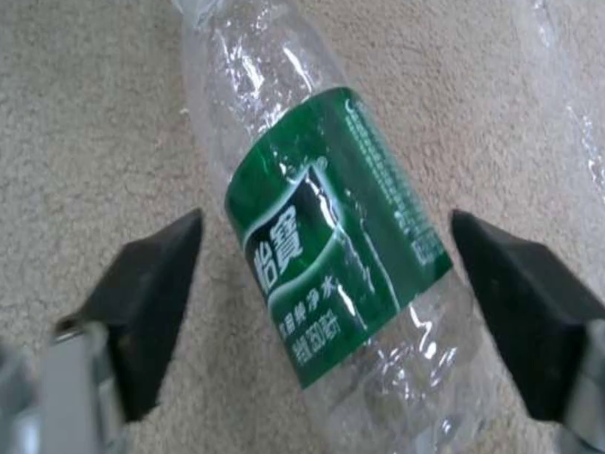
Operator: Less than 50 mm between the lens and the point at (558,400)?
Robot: no
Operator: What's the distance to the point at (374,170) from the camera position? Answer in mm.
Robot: 107 mm
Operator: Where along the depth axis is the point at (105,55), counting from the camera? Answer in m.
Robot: 0.155 m
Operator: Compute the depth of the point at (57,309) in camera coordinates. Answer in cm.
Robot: 12.4 cm
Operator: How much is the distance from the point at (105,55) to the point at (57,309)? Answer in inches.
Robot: 3.3 in
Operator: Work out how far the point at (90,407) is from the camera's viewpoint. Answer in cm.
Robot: 6.4 cm
